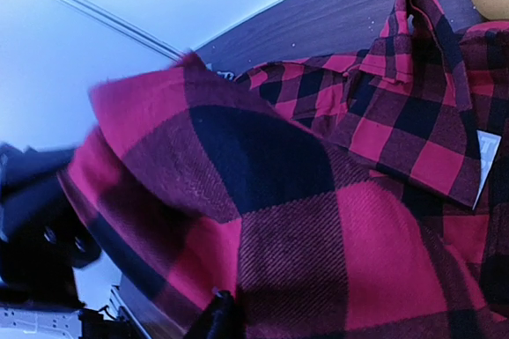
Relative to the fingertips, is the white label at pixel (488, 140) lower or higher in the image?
The white label at pixel (488, 140) is higher in the image.
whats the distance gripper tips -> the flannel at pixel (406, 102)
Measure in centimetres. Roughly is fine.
23 centimetres in a straight line.
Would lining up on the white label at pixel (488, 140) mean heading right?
yes
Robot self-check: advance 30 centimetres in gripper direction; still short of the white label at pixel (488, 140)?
no
